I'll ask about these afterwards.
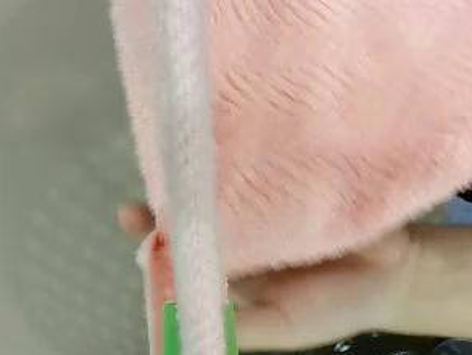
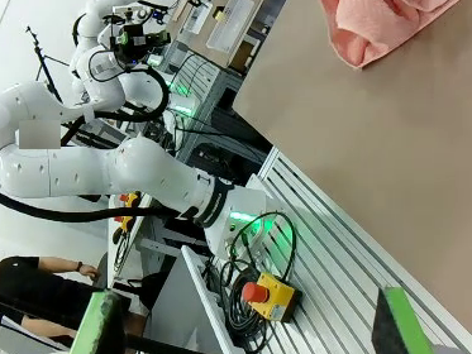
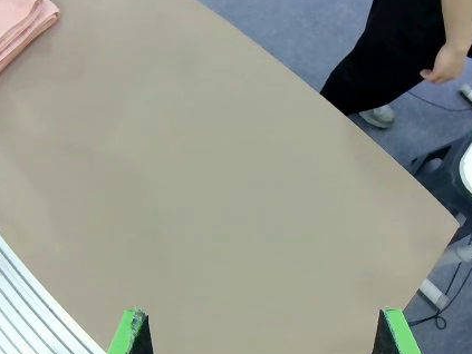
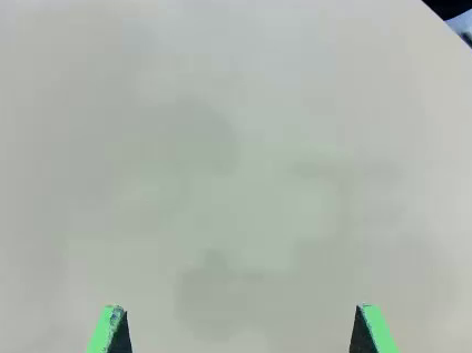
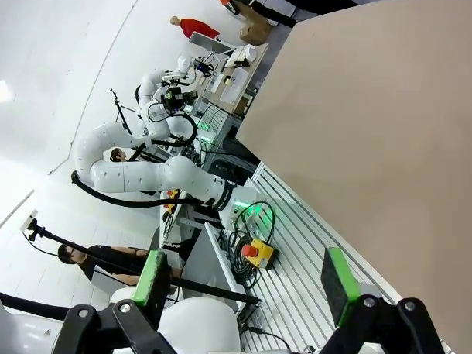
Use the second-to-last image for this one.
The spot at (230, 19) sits 11.4 inches from the camera.
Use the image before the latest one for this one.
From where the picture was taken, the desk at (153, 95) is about 10.5 inches away.
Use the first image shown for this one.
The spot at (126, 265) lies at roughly 20.1 inches from the camera.
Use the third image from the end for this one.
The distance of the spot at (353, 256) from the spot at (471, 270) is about 52.9 inches.
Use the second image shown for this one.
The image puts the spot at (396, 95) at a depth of 24.4 inches.
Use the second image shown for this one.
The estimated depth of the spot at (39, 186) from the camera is 34.1 inches.
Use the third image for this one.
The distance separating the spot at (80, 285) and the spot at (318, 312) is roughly 15.7 inches.
